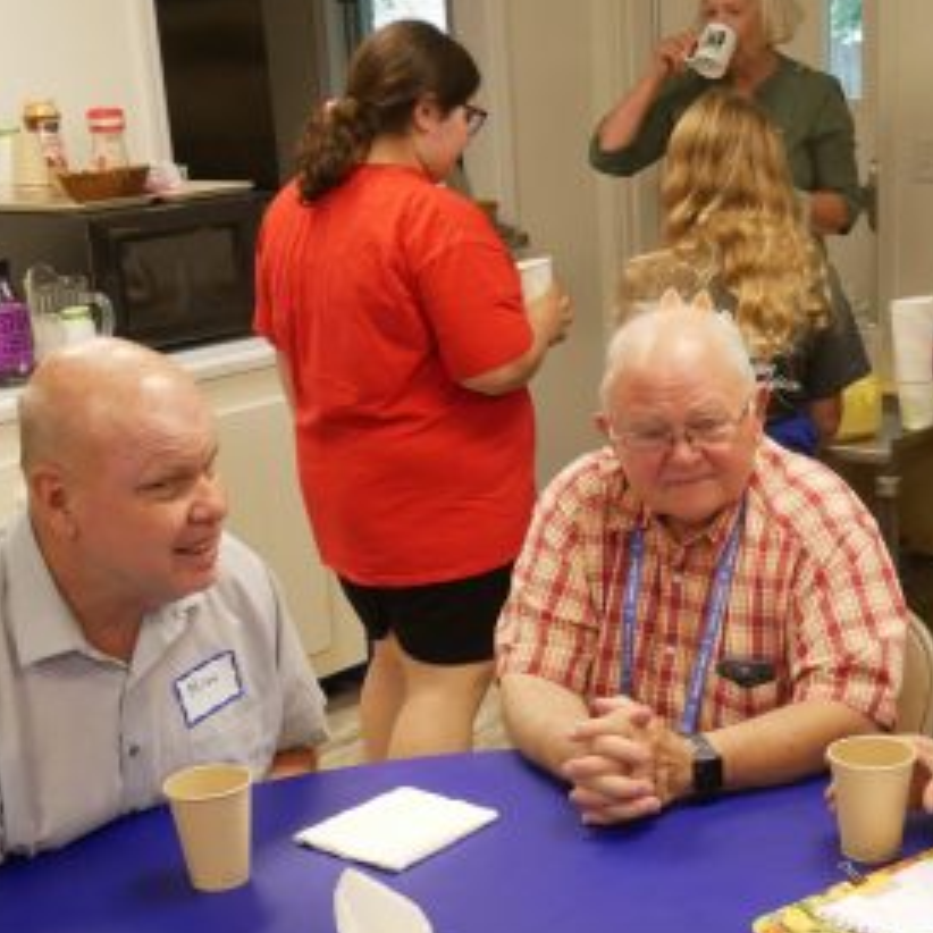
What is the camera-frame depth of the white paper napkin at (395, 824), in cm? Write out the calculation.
Edge pixels: (295, 840), (497, 812)
Real size across the view ≈ 23.5 cm
Apparent size = √((497 - 295)² + (840 - 812)²) = 204 px
Focal length ≈ 1770 px
Distance = focal length × real size / apparent size = 1770 × 23.5 / 204 = 203.9 cm
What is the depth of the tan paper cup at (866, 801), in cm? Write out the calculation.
Edge pixels: (871, 734), (871, 867)
Real size across the view ≈ 14.2 cm
Apparent size = 867 - 734 = 133 px
Distance = focal length × real size / apparent size = 1770 × 14.2 / 133 = 189.0 cm
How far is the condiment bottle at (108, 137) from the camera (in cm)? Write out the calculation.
Edge pixels: (104, 105), (111, 169)
Real size across the view ≈ 15.4 cm
Apparent size = √((111 - 104)² + (169 - 105)²) = 64 px
Distance = focal length × real size / apparent size = 1770 × 15.4 / 64 = 425.9 cm
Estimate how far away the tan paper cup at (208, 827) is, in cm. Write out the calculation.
Edge pixels: (208, 764), (208, 892)
Real size across the view ≈ 13.8 cm
Apparent size = 892 - 764 = 128 px
Distance = focal length × real size / apparent size = 1770 × 13.8 / 128 = 190.8 cm
